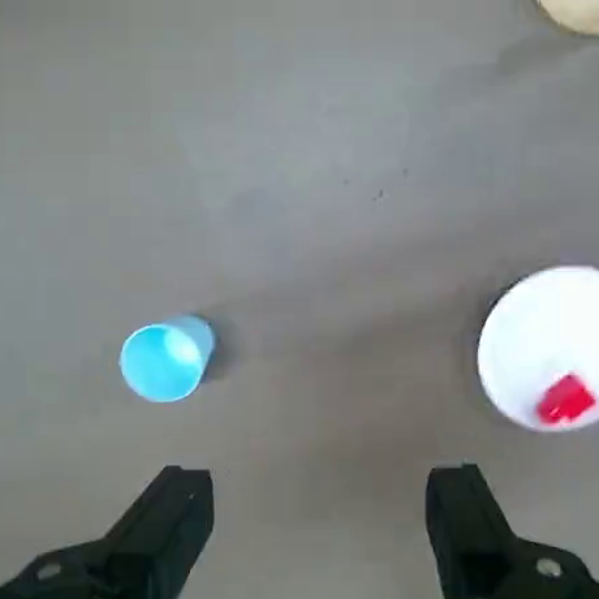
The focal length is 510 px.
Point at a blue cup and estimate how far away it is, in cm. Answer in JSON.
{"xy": [164, 357], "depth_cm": 52.1}
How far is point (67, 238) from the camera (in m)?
0.524
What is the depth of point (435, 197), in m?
0.518
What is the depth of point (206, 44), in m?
0.481
